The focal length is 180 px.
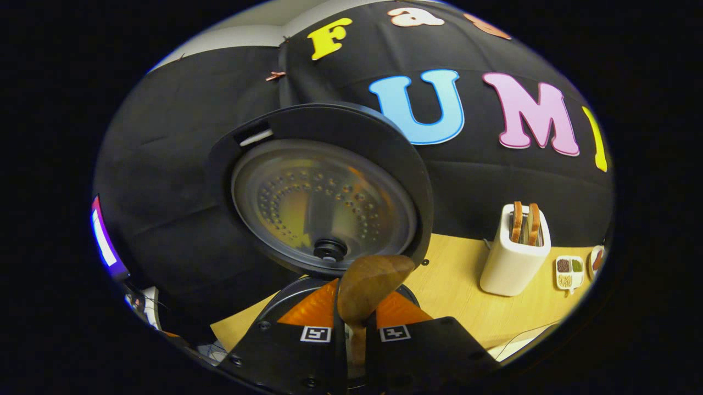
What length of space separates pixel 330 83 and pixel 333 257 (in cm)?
71.6

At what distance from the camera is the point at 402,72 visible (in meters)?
0.413

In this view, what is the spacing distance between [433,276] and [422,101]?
1.971 feet

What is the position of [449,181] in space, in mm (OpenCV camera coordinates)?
(334, -77, 536)

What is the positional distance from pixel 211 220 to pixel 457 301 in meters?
1.098

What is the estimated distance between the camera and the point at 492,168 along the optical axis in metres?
0.464

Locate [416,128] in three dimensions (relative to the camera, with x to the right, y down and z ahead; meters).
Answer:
(0.204, -0.265, 0.491)

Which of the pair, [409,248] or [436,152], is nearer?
[409,248]

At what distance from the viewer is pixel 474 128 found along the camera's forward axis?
434 millimetres

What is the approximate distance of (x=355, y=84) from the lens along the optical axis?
0.489 metres

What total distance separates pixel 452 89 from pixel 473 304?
70.8cm

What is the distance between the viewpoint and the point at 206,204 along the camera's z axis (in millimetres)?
688

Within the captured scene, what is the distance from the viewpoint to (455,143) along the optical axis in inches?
18.79

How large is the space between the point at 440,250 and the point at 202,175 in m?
1.124

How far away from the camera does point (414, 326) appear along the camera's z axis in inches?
2.48

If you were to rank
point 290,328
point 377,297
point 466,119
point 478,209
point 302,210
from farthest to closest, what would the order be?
point 478,209 → point 466,119 → point 302,210 → point 377,297 → point 290,328

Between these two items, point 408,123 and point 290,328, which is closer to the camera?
point 290,328

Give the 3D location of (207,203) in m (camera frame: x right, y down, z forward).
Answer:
(-0.762, 0.013, 0.695)

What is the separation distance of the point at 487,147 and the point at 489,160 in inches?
2.10

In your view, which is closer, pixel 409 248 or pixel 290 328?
pixel 290 328

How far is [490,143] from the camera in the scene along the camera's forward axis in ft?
1.419

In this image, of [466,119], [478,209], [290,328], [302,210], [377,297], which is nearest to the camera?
[290,328]

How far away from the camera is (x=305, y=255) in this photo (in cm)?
22.5
